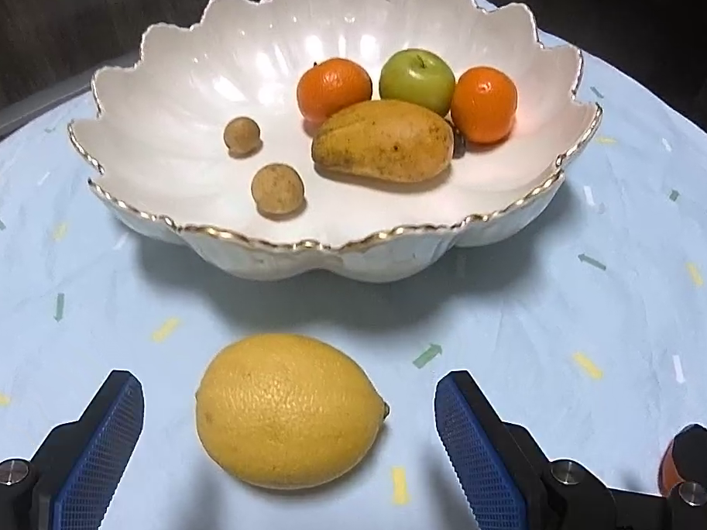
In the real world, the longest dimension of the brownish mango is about 0.072 m.
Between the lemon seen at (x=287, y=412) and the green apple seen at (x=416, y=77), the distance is 0.202 m.
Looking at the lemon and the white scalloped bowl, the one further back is the white scalloped bowl.
